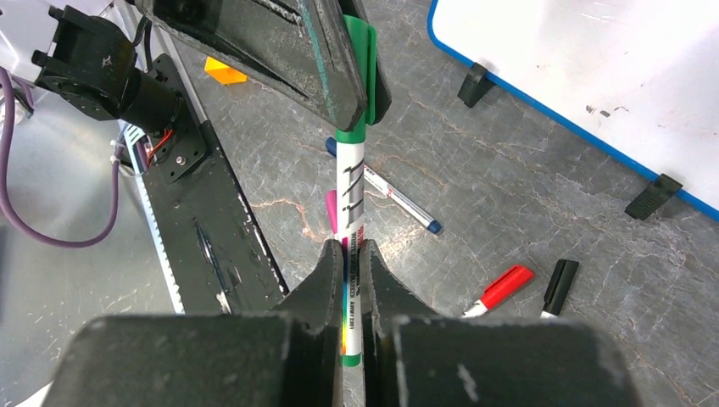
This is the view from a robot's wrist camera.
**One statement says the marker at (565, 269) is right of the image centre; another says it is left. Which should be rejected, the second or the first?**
the second

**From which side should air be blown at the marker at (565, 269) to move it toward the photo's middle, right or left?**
right

